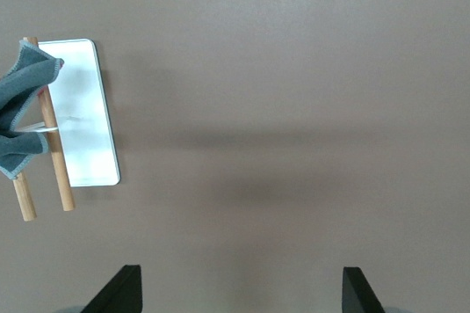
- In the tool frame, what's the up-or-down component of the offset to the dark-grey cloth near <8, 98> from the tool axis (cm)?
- up 9.5 cm
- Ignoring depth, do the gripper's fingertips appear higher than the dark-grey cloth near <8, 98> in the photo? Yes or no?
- no
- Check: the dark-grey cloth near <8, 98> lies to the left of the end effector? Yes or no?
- yes
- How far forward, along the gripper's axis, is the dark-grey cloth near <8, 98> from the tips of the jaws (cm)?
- 23.7 cm
